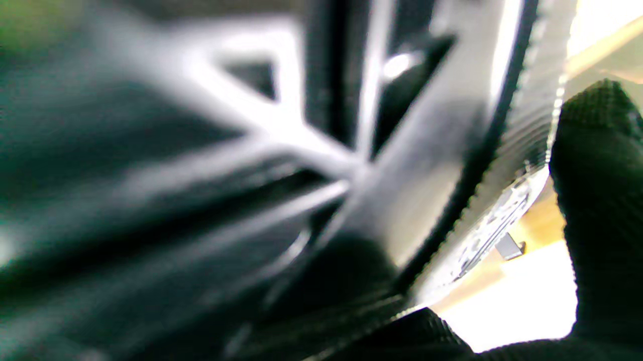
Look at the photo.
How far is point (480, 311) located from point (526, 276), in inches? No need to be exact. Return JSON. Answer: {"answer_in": 3}
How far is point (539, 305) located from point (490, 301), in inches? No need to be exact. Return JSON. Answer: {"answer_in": 2}
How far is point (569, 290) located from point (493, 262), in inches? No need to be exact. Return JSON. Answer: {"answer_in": 4}
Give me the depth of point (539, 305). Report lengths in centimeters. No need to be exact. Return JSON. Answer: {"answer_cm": 35}
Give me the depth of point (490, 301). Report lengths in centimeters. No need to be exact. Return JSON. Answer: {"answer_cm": 37}
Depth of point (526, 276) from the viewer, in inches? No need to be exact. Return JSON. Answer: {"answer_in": 14}
